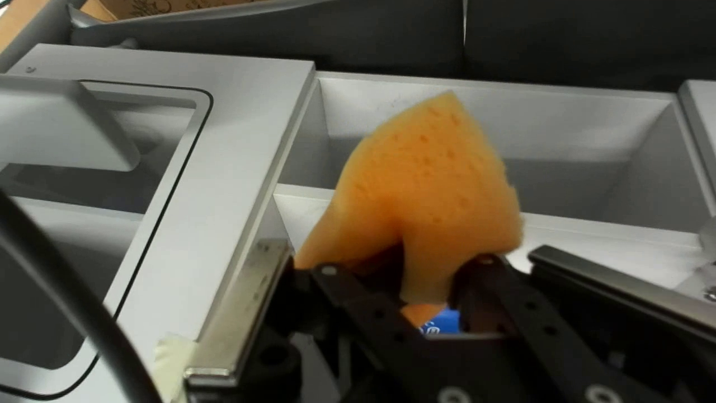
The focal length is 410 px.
- Distance of the orange sponge located at x=430, y=184 from camera < 2.6 in?
1) No
2) Yes
- 1
- Please tell me whether point x=457, y=270 or point x=572, y=19 is farther from the camera.
1) point x=457, y=270
2) point x=572, y=19
- 2
- Need depth of point x=568, y=203 from the camera.
1) 14.3 in
2) 8.6 in
- 1
